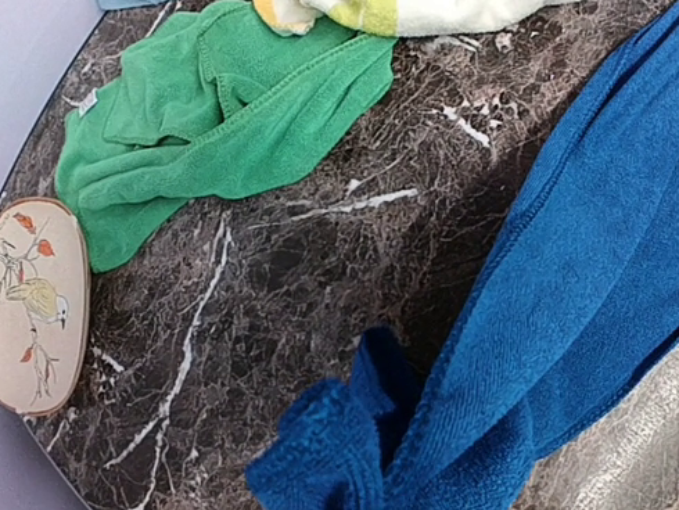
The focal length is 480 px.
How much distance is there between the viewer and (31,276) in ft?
1.236

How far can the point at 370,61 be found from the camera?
0.285 meters

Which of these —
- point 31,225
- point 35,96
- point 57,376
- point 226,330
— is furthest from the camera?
point 35,96

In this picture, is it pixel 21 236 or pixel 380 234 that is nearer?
pixel 380 234

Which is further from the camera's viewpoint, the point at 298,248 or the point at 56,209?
the point at 56,209

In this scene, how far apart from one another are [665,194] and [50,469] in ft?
1.851

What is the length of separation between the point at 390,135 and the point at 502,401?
0.180 meters

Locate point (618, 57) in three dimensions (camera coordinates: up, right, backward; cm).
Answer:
(13.1, 17.9, -25.4)

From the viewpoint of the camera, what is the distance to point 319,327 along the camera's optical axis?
0.977 ft

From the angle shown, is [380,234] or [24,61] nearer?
[380,234]

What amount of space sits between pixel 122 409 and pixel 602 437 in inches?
13.55

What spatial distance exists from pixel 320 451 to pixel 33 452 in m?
0.473

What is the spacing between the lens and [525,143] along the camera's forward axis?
0.275 meters

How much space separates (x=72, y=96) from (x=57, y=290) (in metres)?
0.195

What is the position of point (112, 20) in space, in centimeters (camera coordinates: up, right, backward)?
(24.2, -23.0, -40.8)

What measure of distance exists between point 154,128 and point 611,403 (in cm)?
35.5

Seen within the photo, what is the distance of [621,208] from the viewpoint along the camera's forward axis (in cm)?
23.6

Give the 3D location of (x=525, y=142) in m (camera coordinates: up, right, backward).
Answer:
(0.071, 0.115, -0.275)

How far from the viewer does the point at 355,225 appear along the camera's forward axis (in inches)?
11.83

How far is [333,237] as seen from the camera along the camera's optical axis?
11.96 inches

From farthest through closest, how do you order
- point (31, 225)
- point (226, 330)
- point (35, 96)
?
point (35, 96)
point (31, 225)
point (226, 330)

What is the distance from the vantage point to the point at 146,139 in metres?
0.332

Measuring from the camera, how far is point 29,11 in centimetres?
36.8
